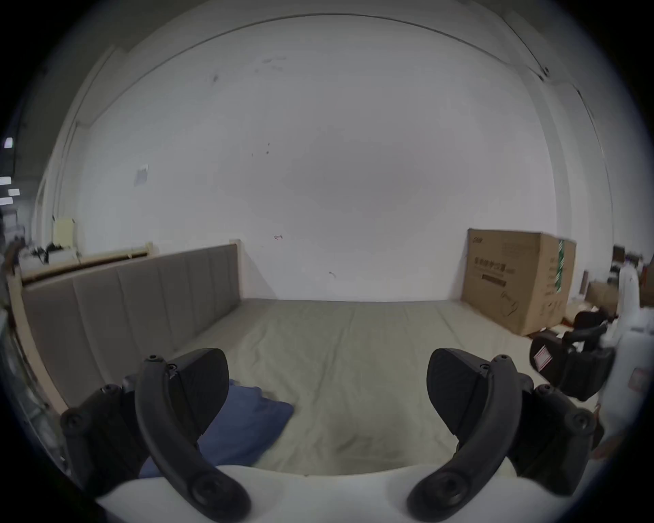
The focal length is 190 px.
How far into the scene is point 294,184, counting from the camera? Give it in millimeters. 1092 millimeters
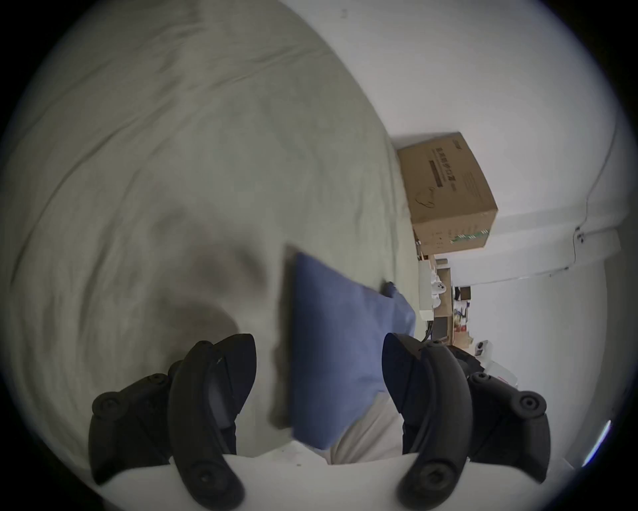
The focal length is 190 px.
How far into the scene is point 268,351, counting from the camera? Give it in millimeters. 123 millimeters
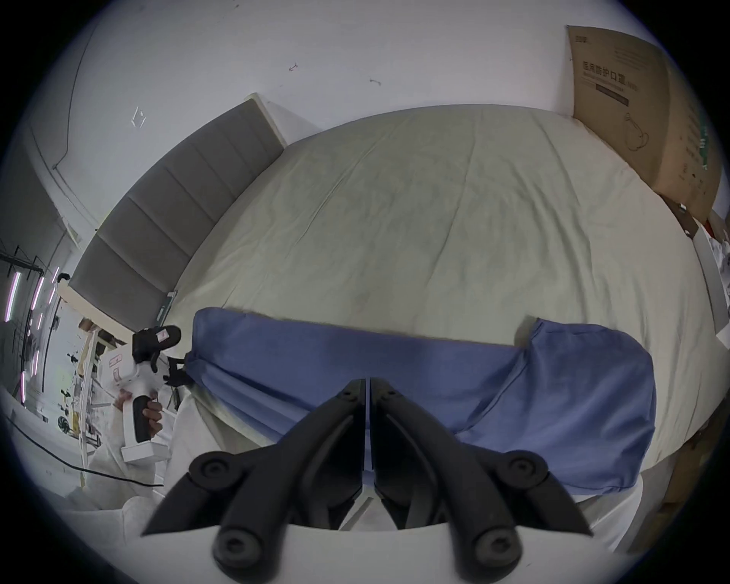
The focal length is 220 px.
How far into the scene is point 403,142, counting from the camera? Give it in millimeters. 496 millimeters
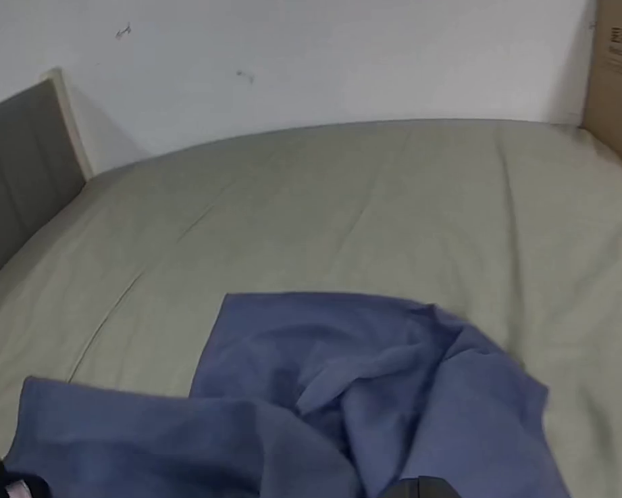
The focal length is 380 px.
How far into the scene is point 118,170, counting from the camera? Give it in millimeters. 1097 millimeters
